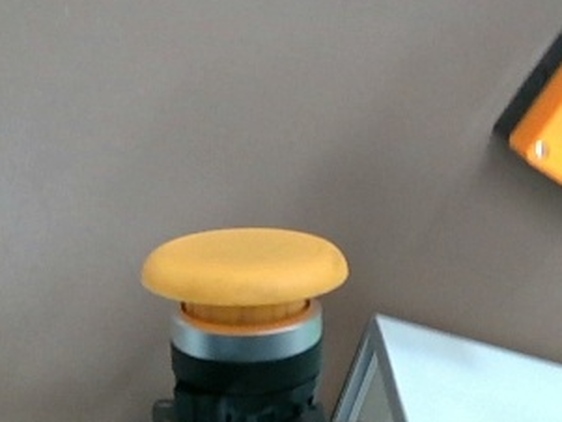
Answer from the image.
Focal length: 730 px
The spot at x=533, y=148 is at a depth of 0.37 m.
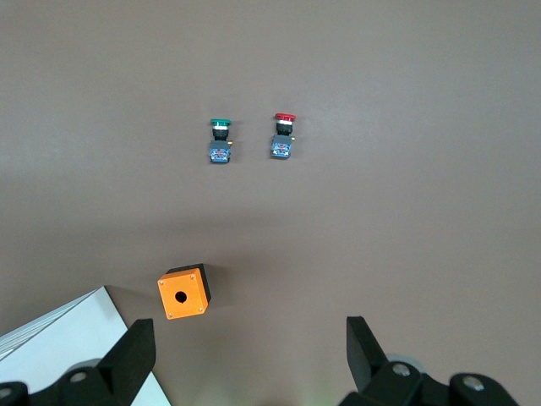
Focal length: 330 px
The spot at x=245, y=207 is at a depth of 0.64 m.
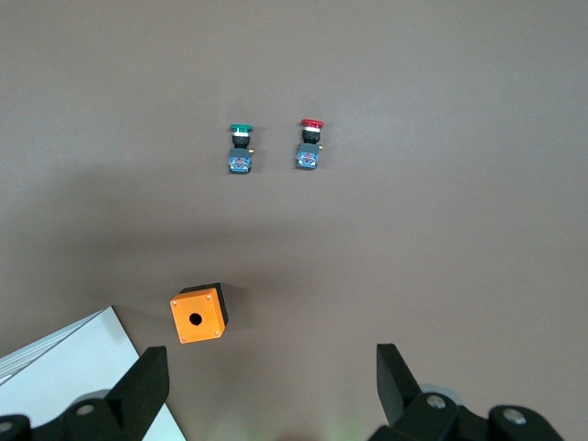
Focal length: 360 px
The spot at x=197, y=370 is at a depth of 0.68 m.
